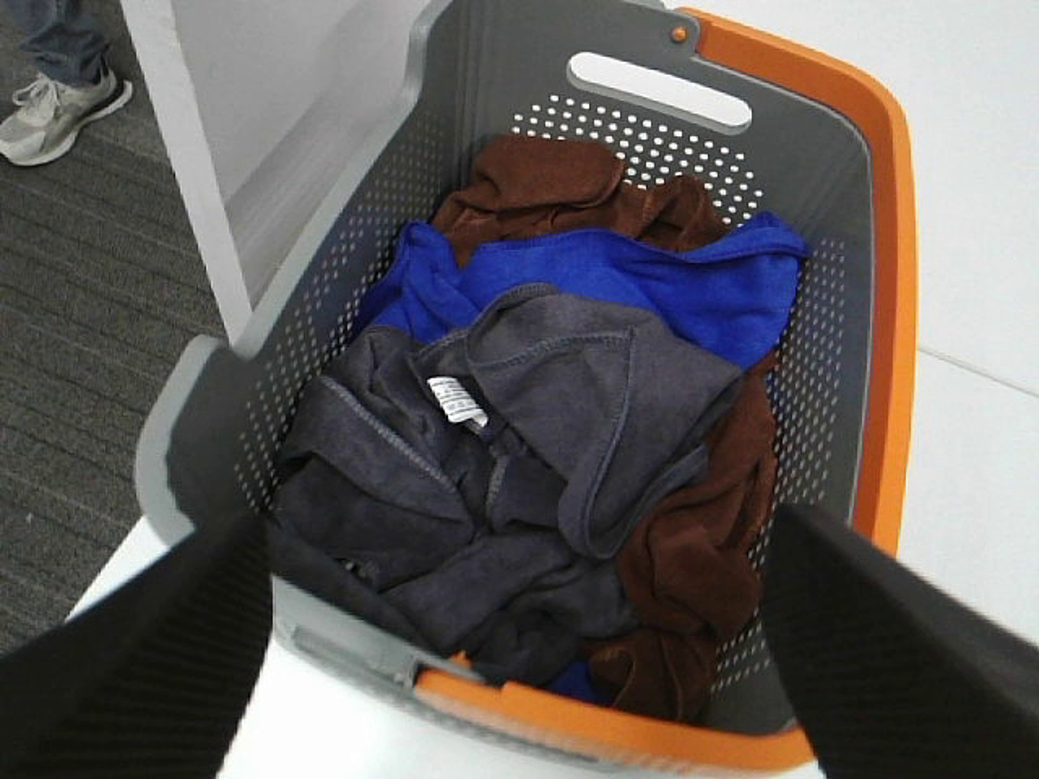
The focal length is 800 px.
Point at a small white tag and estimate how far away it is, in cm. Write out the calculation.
Location: (456, 400)
Edges: (433, 377), (478, 430)
Size in pixels = sqrt((478 - 433)**2 + (430 - 377)**2) = 70 px
Real size ~ 3.7 cm
Distance from the camera = focal length * real size / size in pixels = 800 * 3.7 / 70 = 42.3 cm
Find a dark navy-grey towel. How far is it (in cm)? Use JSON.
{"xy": [520, 438], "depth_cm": 42.5}
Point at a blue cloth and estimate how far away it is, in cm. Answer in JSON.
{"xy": [682, 284], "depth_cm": 50.7}
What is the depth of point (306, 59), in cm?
46.8
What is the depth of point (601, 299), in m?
0.512
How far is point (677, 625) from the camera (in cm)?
37.9
